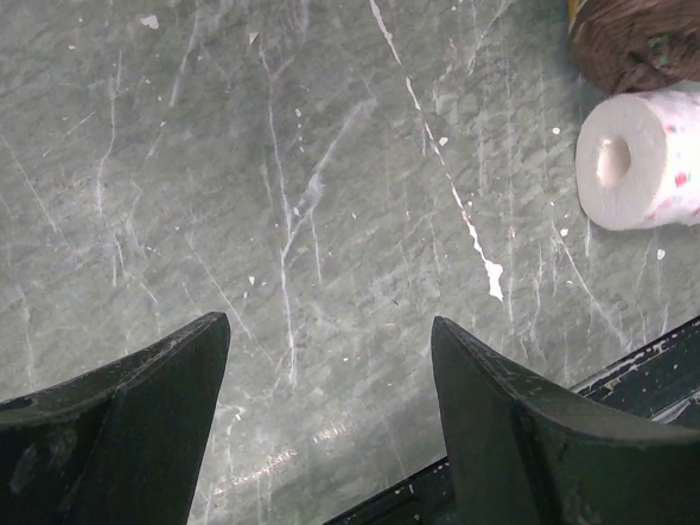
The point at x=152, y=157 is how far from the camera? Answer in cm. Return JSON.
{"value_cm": 36.8}

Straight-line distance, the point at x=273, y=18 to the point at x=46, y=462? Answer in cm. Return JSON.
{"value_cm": 40.0}

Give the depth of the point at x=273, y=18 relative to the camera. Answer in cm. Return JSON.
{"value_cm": 38.9}

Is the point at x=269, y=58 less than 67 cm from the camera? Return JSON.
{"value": true}

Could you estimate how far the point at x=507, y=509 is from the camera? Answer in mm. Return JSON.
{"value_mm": 68}

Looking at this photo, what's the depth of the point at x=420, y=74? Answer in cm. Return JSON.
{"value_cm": 41.1}

